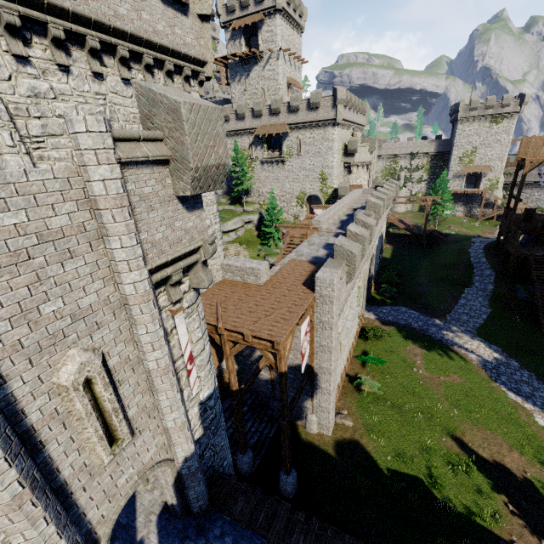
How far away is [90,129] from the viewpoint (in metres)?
4.36

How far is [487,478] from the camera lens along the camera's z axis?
47.0 ft

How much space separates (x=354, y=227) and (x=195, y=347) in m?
12.8

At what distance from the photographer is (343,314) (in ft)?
60.7

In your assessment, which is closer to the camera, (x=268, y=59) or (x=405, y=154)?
(x=268, y=59)

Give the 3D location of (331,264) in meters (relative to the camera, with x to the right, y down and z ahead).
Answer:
(3.05, -0.37, 14.04)

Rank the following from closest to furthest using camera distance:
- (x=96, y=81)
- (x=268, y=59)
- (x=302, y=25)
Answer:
1. (x=96, y=81)
2. (x=268, y=59)
3. (x=302, y=25)

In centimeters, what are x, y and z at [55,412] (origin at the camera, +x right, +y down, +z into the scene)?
(-387, 252, 487)

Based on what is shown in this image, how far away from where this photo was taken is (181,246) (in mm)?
6539

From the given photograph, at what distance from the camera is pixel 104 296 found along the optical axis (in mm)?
5414

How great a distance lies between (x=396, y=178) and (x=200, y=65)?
67.4m

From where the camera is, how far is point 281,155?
4353 centimetres

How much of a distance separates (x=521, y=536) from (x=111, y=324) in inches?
752

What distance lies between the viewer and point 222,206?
4656cm

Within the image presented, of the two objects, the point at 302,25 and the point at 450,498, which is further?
the point at 302,25

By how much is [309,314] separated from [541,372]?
21315 mm

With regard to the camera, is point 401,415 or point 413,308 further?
point 413,308

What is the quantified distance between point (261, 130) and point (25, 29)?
38.9m

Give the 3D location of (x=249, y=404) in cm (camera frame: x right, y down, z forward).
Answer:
(-149, 873, 1797)

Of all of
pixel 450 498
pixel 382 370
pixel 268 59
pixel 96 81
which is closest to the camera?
pixel 96 81

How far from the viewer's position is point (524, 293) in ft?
90.0

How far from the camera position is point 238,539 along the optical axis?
8125 mm

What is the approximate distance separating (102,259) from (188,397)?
500 cm
